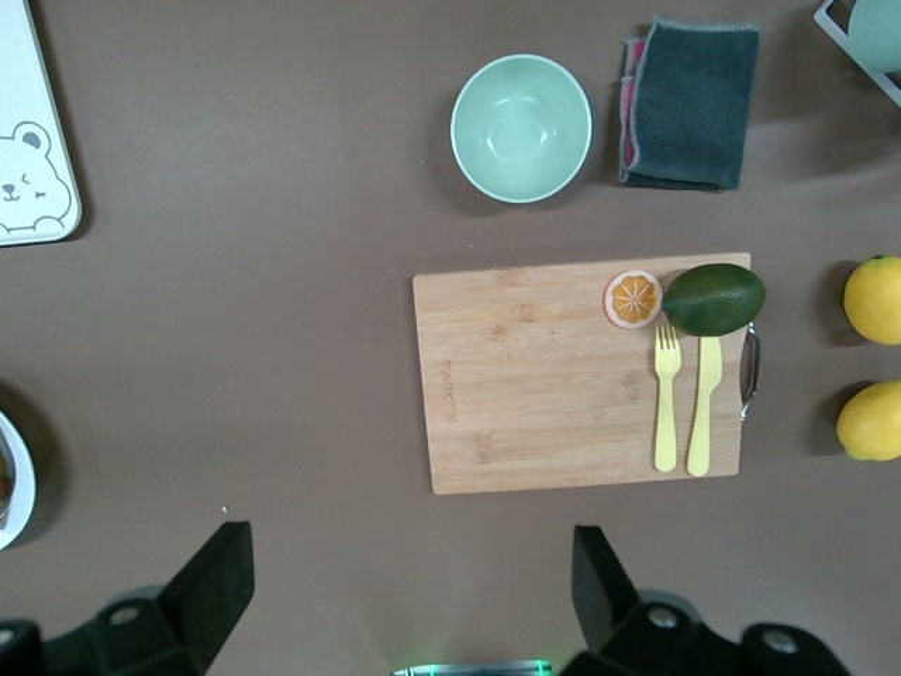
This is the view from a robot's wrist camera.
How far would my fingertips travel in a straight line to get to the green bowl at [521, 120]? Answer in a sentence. The straight-line distance between the gripper tips and the green bowl is 42.9 cm.
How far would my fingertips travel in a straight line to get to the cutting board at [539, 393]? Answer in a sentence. The straight-line distance between the gripper tips and the cutting board at [539, 393] is 41.1 cm.
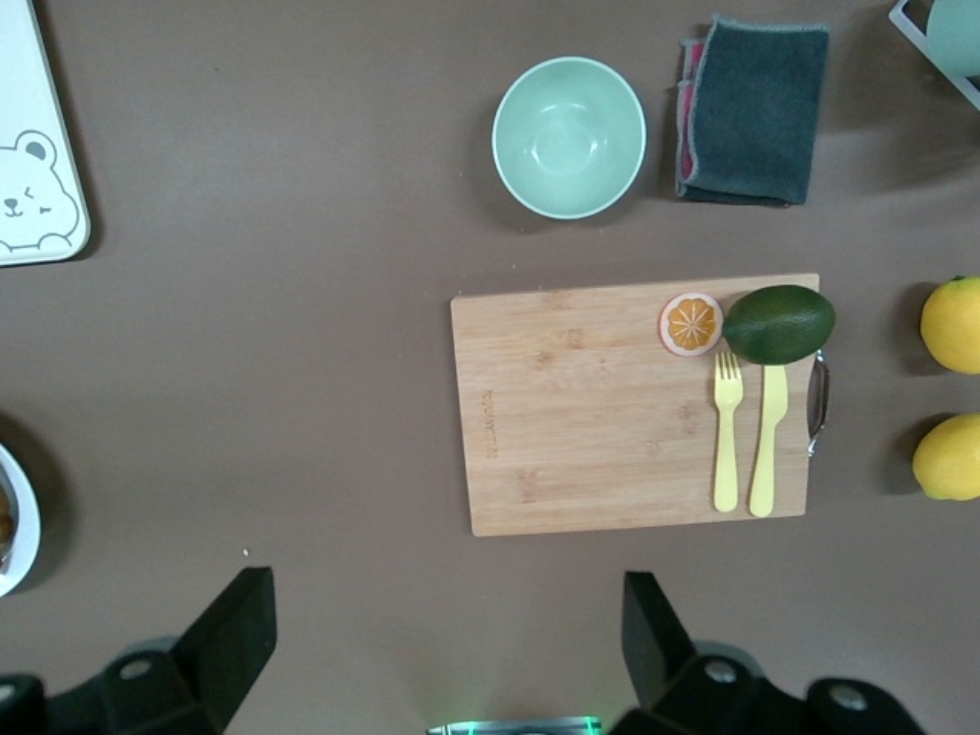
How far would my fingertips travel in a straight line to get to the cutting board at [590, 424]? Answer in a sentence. The straight-line distance between the gripper tips and the cutting board at [590, 424] is 41.0 cm.
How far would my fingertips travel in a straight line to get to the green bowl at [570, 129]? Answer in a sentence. The straight-line distance between the gripper tips and the green bowl is 42.9 cm.
